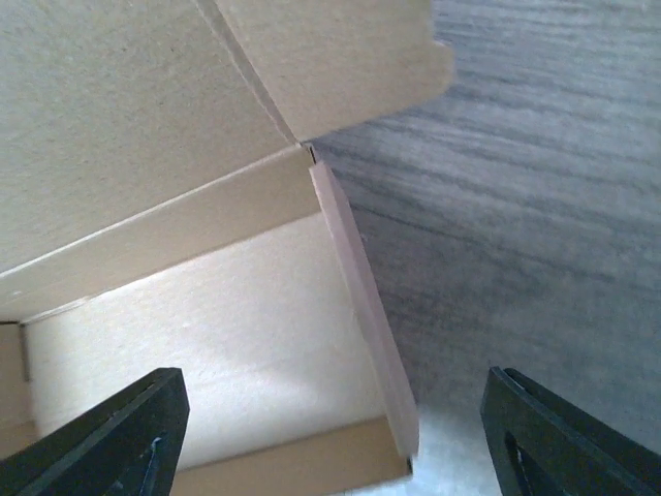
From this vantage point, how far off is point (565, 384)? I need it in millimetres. 149 millimetres
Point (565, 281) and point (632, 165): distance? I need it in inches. 2.0 inches
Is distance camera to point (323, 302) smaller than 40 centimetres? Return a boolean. true
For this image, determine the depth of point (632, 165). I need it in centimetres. 15.3 centimetres
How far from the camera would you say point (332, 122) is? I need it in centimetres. 10.4 centimetres
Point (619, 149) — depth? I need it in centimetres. 15.5 centimetres
